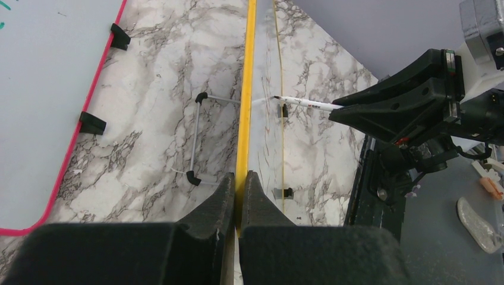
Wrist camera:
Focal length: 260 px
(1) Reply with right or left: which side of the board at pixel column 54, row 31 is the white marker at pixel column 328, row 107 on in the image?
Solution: right
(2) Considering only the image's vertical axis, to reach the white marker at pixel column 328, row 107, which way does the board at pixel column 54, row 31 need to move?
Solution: down
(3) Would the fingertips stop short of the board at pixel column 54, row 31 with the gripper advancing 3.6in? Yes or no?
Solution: Yes
